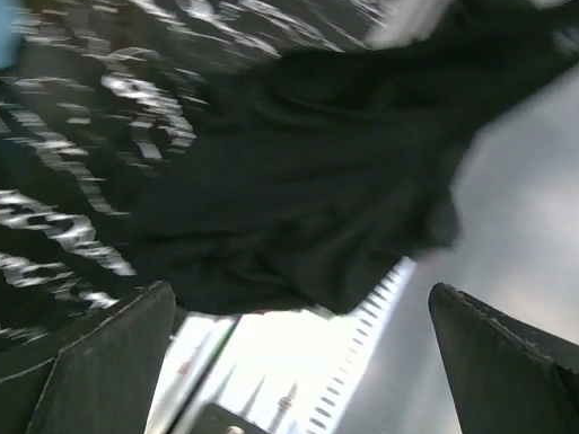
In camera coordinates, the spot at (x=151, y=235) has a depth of 42.2 centimeters.
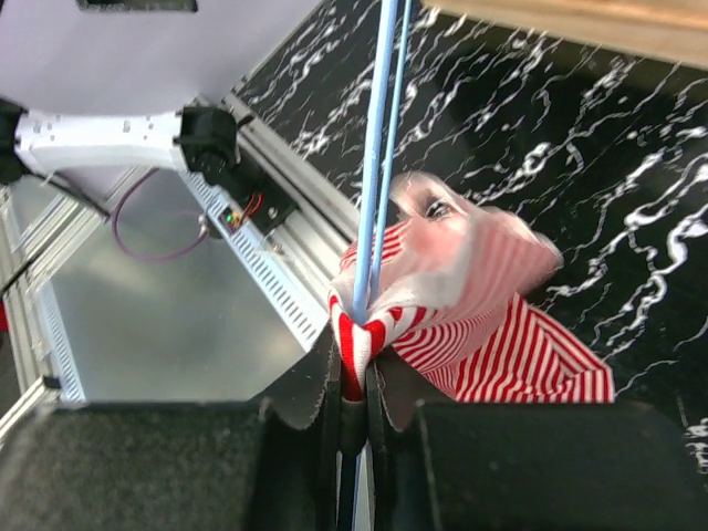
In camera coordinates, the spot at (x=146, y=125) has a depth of 55.0 centimeters.
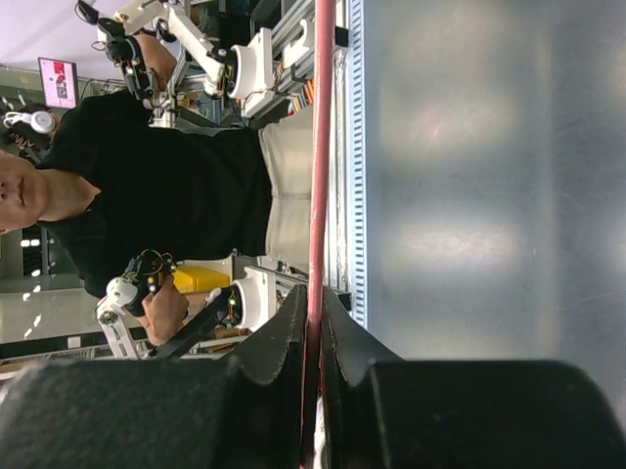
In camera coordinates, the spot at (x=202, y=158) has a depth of 98.2 centimeters.
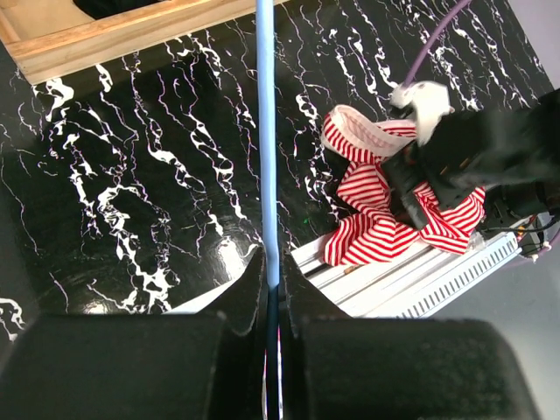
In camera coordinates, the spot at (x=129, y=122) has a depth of 41.7 centimeters.
